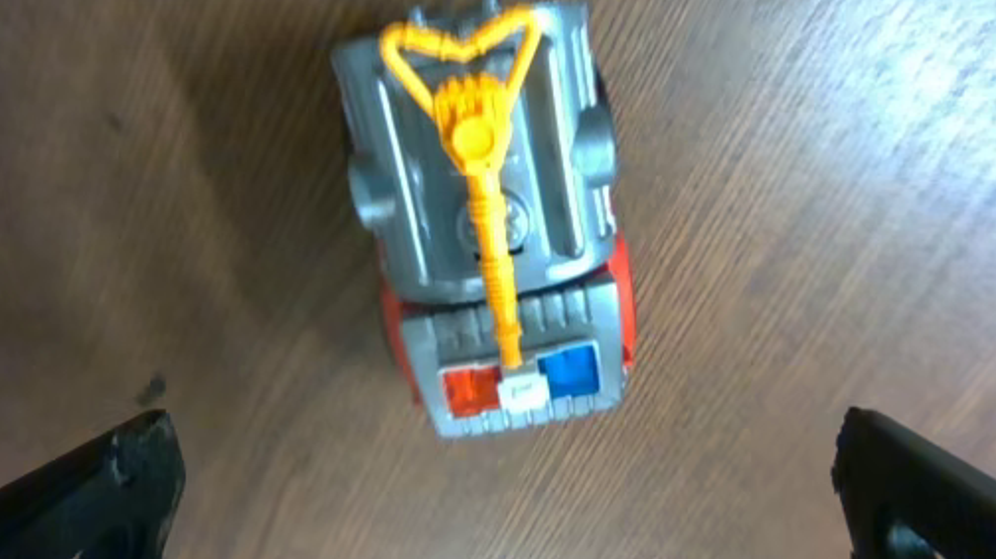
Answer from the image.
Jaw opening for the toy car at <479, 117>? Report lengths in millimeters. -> 44 millimeters
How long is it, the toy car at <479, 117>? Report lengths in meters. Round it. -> 0.08 meters
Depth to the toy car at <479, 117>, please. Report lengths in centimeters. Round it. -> 10 centimeters
